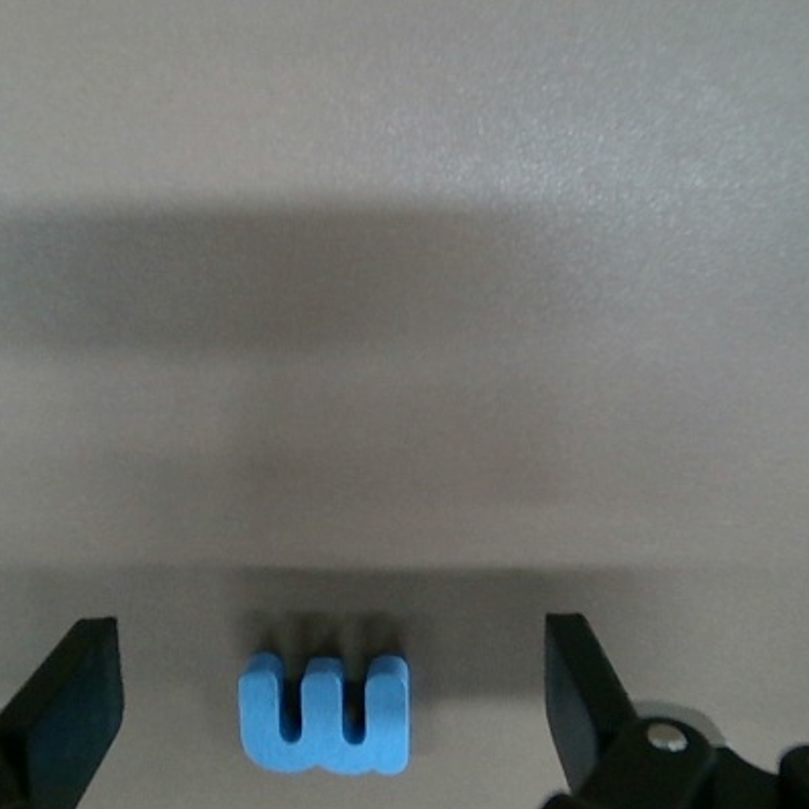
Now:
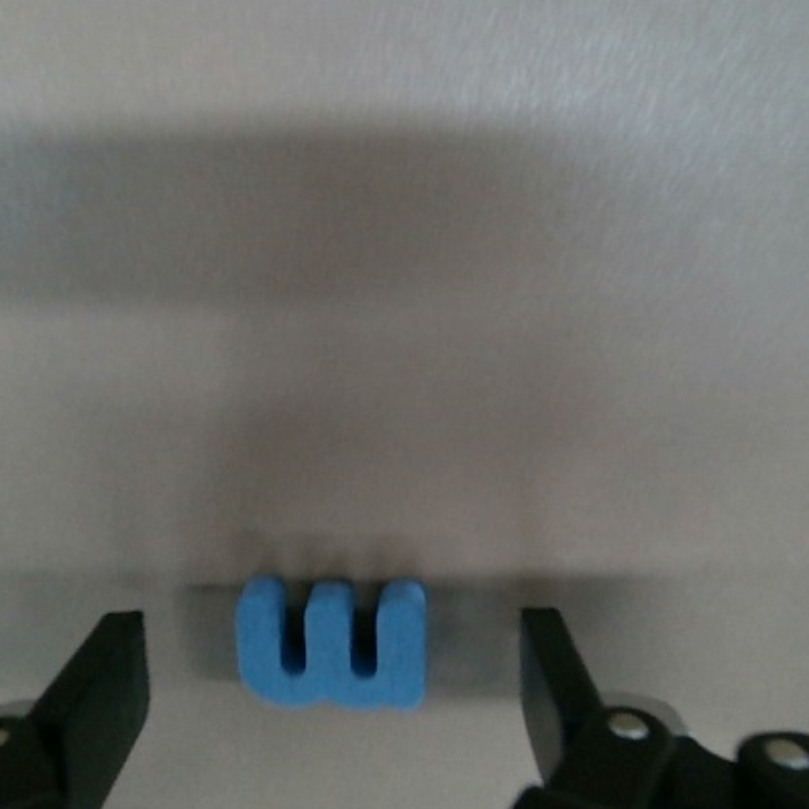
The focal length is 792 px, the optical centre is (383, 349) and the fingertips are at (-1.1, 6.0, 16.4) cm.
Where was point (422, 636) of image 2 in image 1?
[407, 704]
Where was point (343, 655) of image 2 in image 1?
[335, 722]
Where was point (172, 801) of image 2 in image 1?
out of view
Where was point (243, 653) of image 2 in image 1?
[245, 720]
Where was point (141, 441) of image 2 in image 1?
[150, 483]
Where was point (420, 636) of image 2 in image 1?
[405, 705]
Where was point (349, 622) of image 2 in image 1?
[340, 693]
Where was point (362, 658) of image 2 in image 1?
[352, 724]
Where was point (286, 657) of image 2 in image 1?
[283, 724]
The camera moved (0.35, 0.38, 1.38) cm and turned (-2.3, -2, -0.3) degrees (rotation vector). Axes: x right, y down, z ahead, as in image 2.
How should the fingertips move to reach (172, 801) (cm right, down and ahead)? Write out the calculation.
Match in image 1: out of view, so can't triangulate
Estimated depth ≈ 16.9 cm
Right of the camera ≈ -4.6 cm
Down from the camera ≈ 9.8 cm
Offset = (right, down, depth) - fingertips = (-4.6, 9.8, 16.9) - (-1.1, 6.0, 16.4) = (-3.5, 3.8, 0.5) cm
Is that point where the fingertips would close? no
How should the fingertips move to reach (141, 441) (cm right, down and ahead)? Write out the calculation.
Match in image 1: (150, 483)
Lens distortion: small
Corrected for the turn = (150, 483) rotated by (2.3, 2, 0.3) degrees = (180, 448)
Shift in x = 180 - 141 = 39 px
Pixels from centre = 180 - 383 = -203 px
Depth = (focal length × move right - pixels from centre × move ahead) / shift = (792 × 0.35 - (-203) × 1.38) / 39 = (277.2 - (-280.14)) / 39 = 557.34 / 39 = 14.3 cm
Right of the camera = (x - centre x) × depth / focal length = (141 - 383) × 14.3 / 792 = -4.4 cm
Down from the camera = (y - centre y) × depth / focal length = (441 - 349) × 14.3 / 792 = 1.7 cm
Offset = (right, down, depth) - fingertips = (-4.4, 1.7, 14.3) - (-1.1, 6.0, 16.4) = (-3.3, -4.3, -2.1) cm
Is that point where the fingertips would close? no
